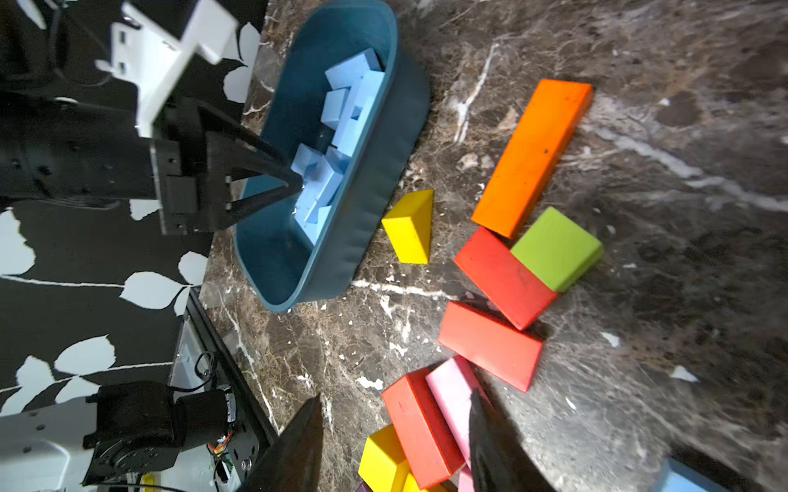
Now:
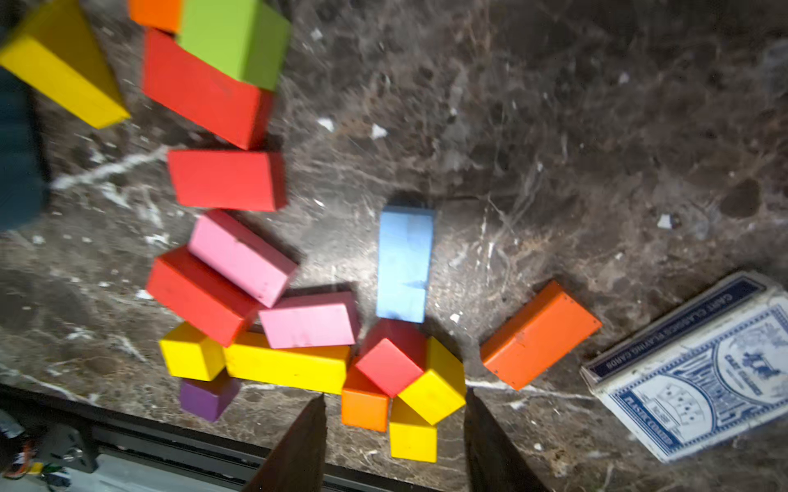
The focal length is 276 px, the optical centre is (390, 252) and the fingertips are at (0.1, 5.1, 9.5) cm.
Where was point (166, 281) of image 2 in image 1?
[401, 394]
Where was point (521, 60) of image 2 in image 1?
out of view
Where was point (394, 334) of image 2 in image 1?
out of view
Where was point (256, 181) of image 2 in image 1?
[518, 359]
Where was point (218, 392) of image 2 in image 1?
out of view
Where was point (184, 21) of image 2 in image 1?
[521, 237]
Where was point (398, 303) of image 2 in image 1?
out of view
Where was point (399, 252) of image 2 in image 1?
out of view
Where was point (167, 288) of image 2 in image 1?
[399, 402]
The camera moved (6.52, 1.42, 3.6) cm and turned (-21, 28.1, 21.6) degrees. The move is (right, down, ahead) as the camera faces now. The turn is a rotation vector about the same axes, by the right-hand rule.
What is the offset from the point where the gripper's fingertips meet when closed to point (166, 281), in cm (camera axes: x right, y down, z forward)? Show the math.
Match in image 1: (401, 394)
Lens distortion: small
With the camera's turn undone = (401, 394) rotated by (21, -28.1, -21.6) degrees = (298, 300)
Disparity in x = 298 - 166 = 132 px
Pixels from centre = 298 - 390 = -92 px
Depth = (focal length * move right - pixels from centre * move ahead) / disparity = (276 * 6.52 - (-92) * 3.6) / 132 = (1799.52 - (-331.2)) / 132 = 2130.72 / 132 = 16.1 cm
Right of the camera ≈ -13.1 cm
Down from the camera ≈ 1.5 cm
Offset = (right, down, depth) - fingertips = (-13.1, 1.5, 16.1) - (0.1, 5.1, 9.5) = (-13.2, -3.6, 6.6) cm
If I closed now, would that point be between the fingertips? no
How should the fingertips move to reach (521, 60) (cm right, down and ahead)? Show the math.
Match in image 1: out of view, so can't triangulate
Depth by eye ≈ 12.4 cm
Right of the camera ≈ 5.9 cm
Down from the camera ≈ -8.1 cm
Offset = (right, down, depth) - fingertips = (5.9, -8.1, 12.4) - (0.1, 5.1, 9.5) = (5.8, -13.2, 2.9) cm
If I closed now, would that point be between the fingertips? no
